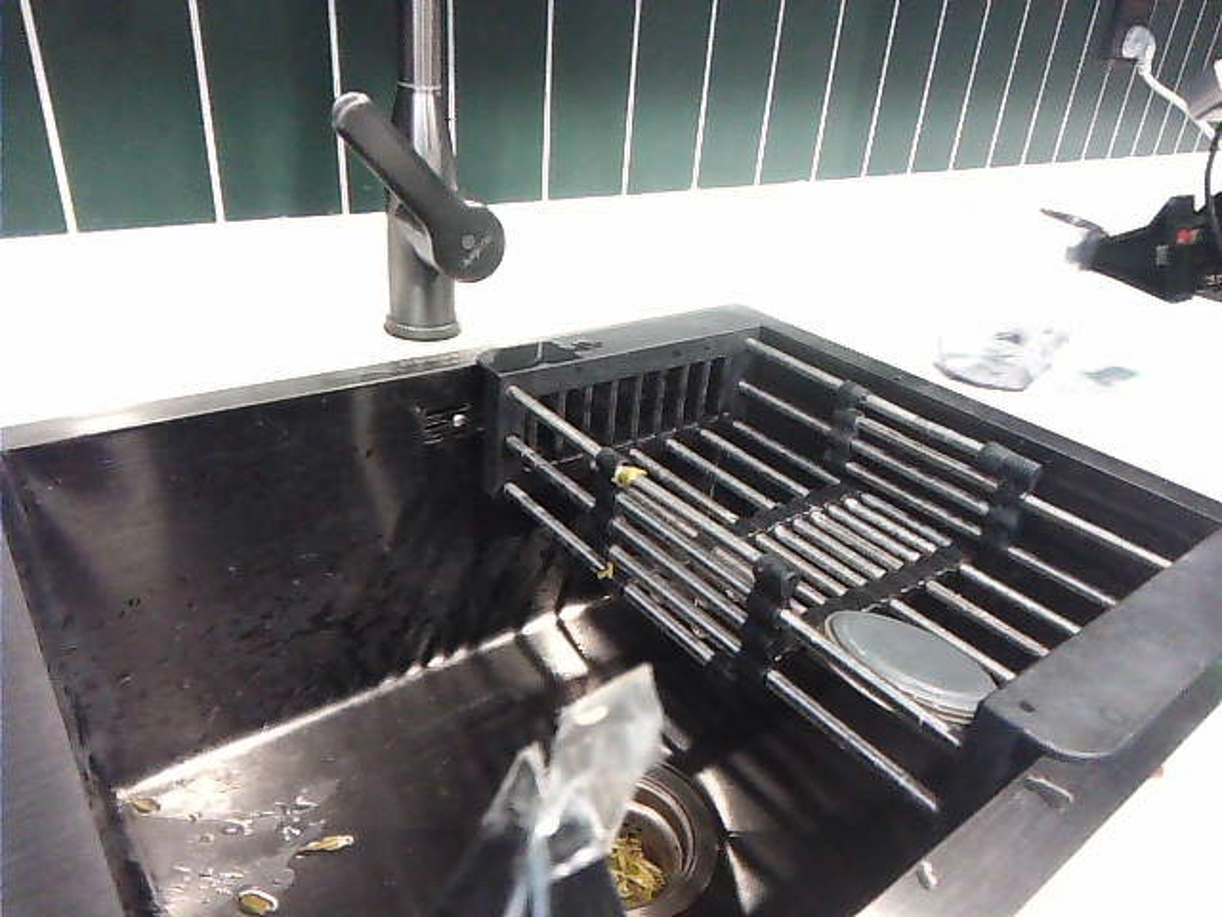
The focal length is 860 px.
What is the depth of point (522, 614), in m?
0.604
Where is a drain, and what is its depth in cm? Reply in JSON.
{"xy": [669, 845], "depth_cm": 47.4}
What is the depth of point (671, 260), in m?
0.742
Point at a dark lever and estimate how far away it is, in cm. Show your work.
Pixel: (464, 230)
Edges: (355, 92), (489, 274)
Apparent size = √((489 - 355)² + (274 - 92)²) = 226 px
Real size ≈ 11.0 cm
Distance = focal length × real size / apparent size = 860 × 11.0 / 226 = 41.9 cm
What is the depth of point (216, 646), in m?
0.466
